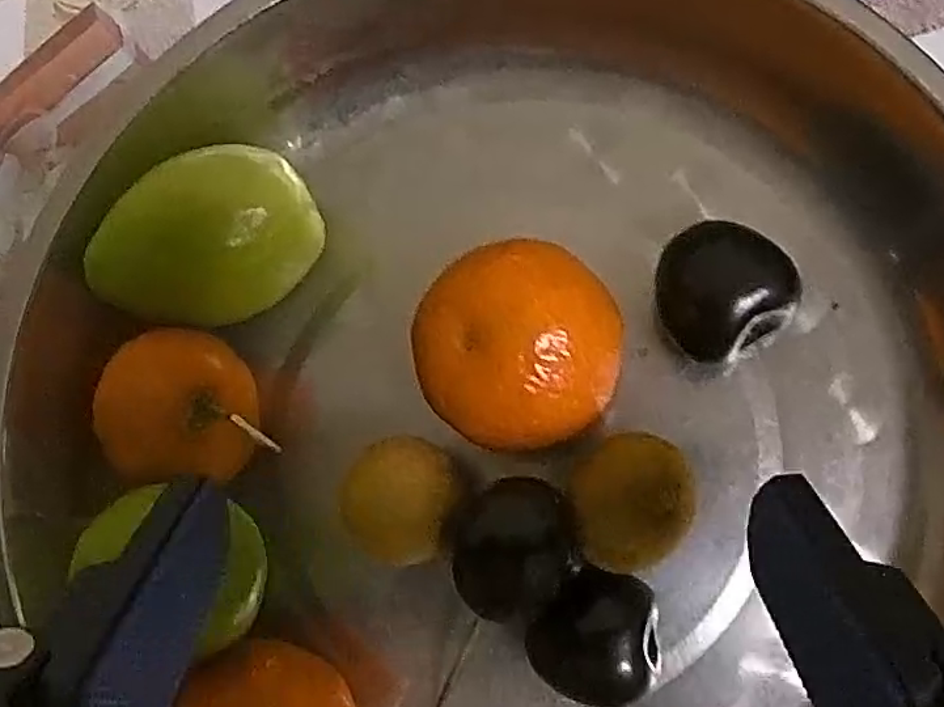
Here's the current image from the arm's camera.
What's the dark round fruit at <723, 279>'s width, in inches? Close to 1.1 inches.
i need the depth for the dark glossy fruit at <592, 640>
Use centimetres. About 13.4 centimetres.
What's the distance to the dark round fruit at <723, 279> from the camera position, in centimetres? 14.6 centimetres or so.
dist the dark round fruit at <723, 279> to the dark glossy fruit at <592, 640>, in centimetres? 7.1 centimetres
